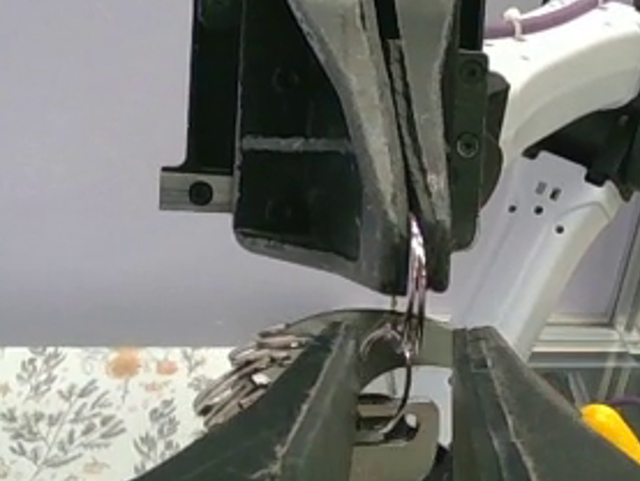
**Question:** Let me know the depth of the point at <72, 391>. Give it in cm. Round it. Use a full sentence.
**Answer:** The z-distance from the camera to the point at <72, 391> is 80 centimetres.

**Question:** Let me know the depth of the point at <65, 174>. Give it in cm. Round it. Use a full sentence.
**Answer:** The z-distance from the camera to the point at <65, 174> is 82 centimetres.

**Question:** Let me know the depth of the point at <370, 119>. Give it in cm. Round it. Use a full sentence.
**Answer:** The z-distance from the camera to the point at <370, 119> is 16 centimetres.

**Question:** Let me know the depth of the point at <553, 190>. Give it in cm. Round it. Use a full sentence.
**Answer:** The z-distance from the camera to the point at <553, 190> is 55 centimetres.

